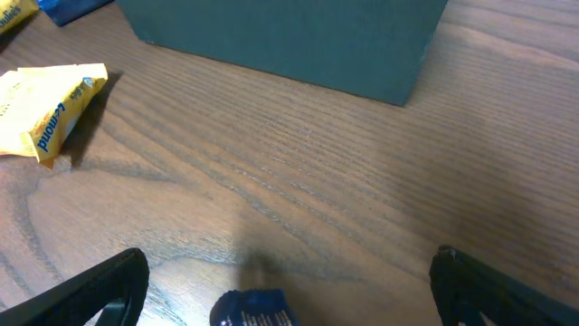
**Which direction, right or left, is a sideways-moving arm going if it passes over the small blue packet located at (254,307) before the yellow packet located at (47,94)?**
Left

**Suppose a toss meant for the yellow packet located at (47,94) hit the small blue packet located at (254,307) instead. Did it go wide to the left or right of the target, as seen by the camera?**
Right

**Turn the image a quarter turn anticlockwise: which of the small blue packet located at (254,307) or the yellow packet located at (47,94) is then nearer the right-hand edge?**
The small blue packet

